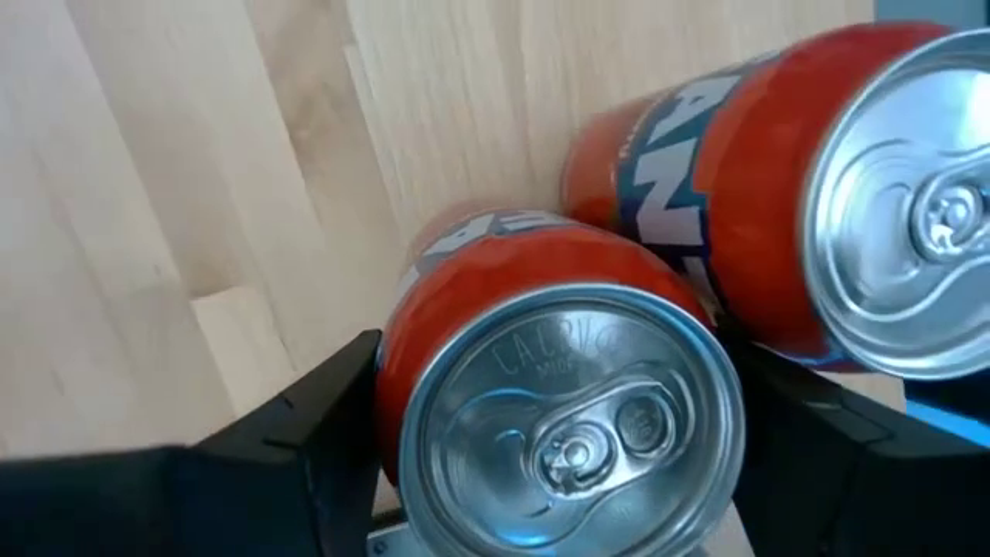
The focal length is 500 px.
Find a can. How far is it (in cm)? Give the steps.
Location: (559, 399)
Edge pixels: (376, 383), (737, 383)
Size in pixels = 737 - 376 = 361 px
True size: about 5.8 cm
Depth = focal length * true size / size in pixels = 500 * 5.8 / 361 = 8.0 cm
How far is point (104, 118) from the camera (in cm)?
29.3
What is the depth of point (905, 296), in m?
0.079
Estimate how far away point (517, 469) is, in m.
0.078
